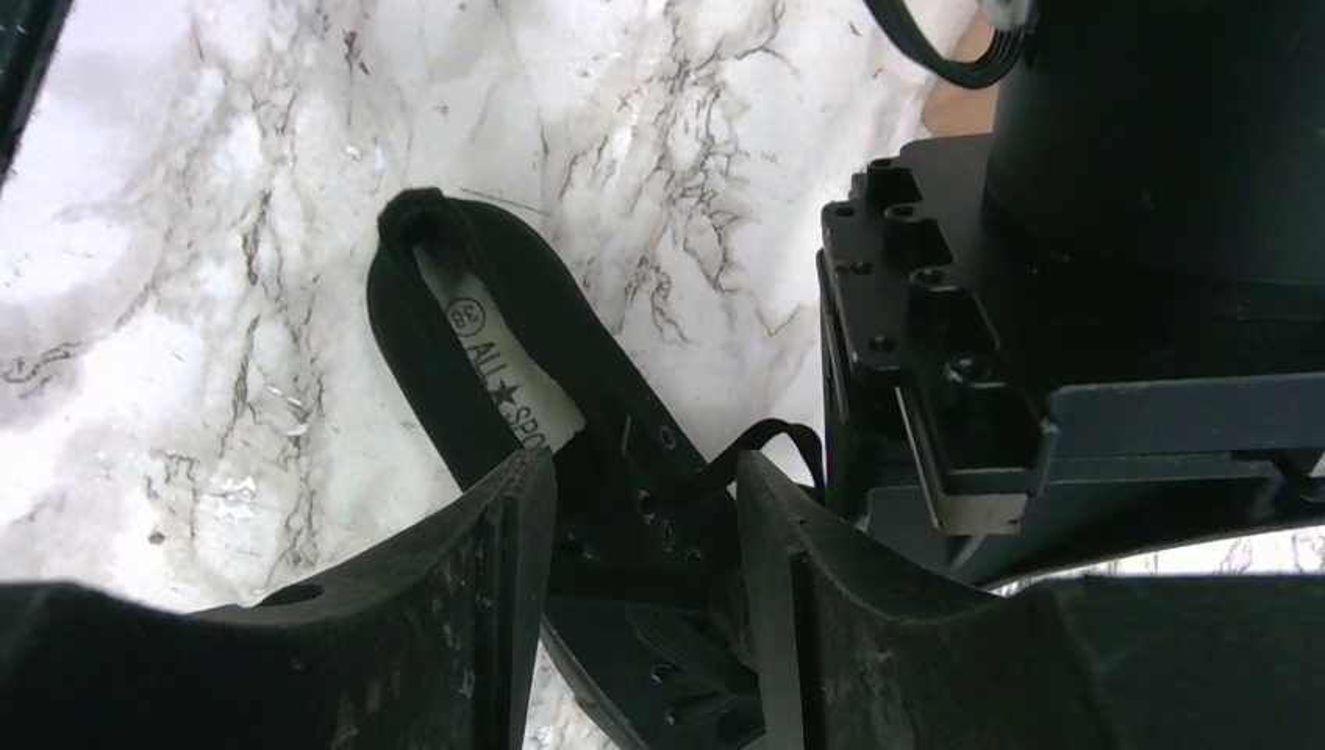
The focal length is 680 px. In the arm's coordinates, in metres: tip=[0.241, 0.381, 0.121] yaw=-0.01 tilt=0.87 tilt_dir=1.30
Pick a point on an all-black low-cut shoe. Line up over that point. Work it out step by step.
All-black low-cut shoe: pixel (517, 375)
Spot straight below the gripper: (584, 428)
Offset right in the picture ≈ -0.019 m
Offset up in the picture ≈ 0.017 m
Picture right, in the arm's axes = (cos(yaw), sin(yaw)) = (cos(-0.01), sin(-0.01)) = (1.000, -0.010)
Picture up, in the arm's axes = (-sin(yaw), cos(yaw)) = (0.010, 1.000)
Move = offset right · picture right + offset up · picture up = -0.019 · (1.000, -0.010) + 0.017 · (0.010, 1.000) = (-0.019, 0.017) m
New position = tip + move = (0.241, 0.381) + (-0.019, 0.017) = (0.222, 0.398) m
Length of the move = √((-0.019)² + 0.017²) = 0.025 m
Lined up already (within 0.02 m)? 0.025 ≥ 0.02, so no
